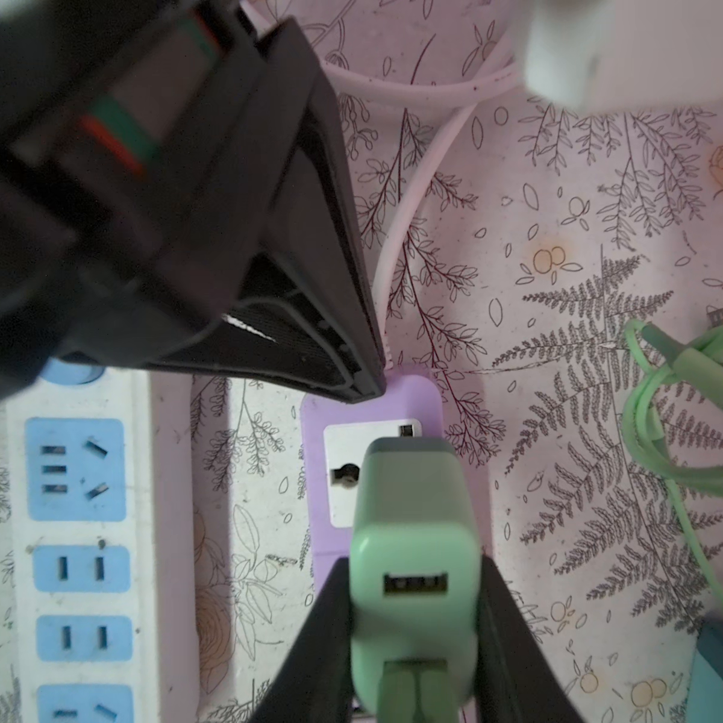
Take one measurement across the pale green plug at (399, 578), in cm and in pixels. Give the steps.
Real span ~ 2.5 cm
Edge pixels: (349, 578), (479, 578)
Apparent span = 479 - 349 = 130 px
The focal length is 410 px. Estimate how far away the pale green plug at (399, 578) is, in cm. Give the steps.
Distance from the camera = focal length * real span / apparent span = 410 * 2.5 / 130 = 7.9 cm
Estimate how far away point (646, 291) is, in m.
0.167
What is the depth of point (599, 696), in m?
0.178
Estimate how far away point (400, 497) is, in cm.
8.5
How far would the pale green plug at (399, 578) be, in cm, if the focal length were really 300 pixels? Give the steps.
Distance from the camera = focal length * real span / apparent span = 300 * 2.5 / 130 = 5.8 cm
